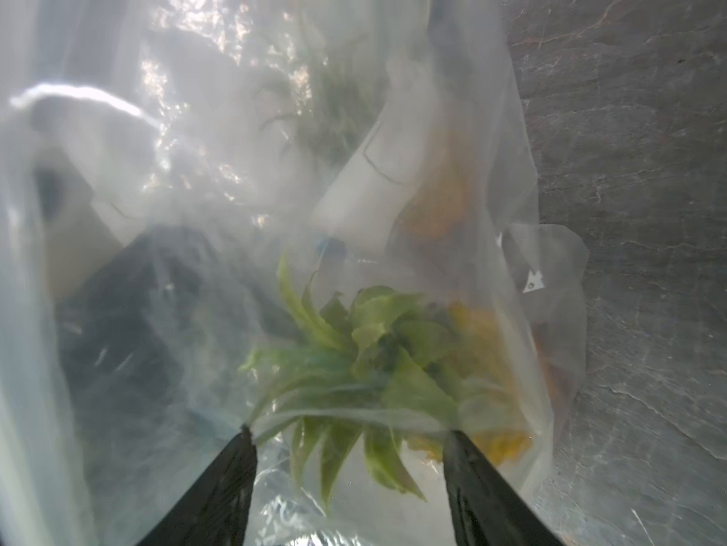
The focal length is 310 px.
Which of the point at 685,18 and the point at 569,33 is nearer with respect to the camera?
the point at 685,18

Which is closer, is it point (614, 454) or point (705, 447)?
point (705, 447)

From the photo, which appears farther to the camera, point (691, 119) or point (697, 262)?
point (691, 119)

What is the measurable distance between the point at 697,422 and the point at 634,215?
0.130 metres

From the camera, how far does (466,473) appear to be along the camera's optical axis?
3.15 inches

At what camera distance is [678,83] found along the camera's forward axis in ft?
0.780

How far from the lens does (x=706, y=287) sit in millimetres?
201

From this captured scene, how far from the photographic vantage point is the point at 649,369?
0.208 meters

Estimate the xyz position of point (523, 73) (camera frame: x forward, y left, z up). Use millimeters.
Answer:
(324, -166, 194)

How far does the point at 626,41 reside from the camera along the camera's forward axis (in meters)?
0.268

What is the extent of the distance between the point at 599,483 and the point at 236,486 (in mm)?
242

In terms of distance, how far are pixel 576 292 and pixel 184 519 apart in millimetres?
275

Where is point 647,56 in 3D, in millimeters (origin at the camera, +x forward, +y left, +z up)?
(255, -229, 163)

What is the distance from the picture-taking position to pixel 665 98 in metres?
0.240

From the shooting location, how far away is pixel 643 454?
199mm

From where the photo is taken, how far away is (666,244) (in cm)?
21.8
